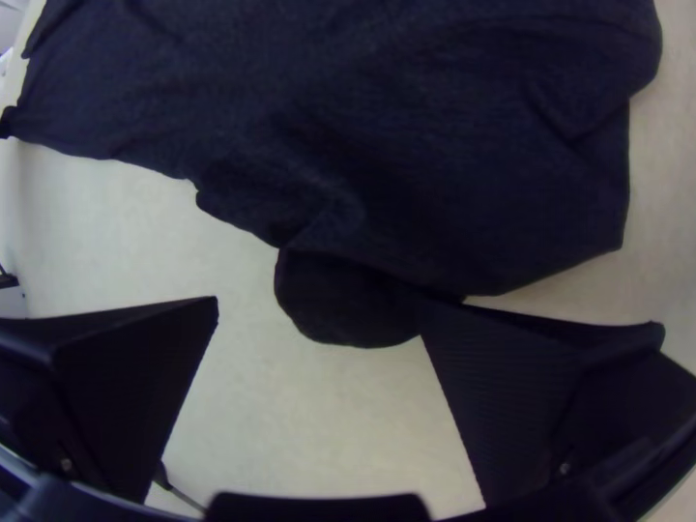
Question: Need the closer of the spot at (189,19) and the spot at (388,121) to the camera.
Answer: The spot at (388,121) is nearer.

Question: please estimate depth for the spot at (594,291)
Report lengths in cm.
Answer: The spot at (594,291) sits about 11.8 cm away.

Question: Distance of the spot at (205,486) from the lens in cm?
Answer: 22.1 cm from the camera.

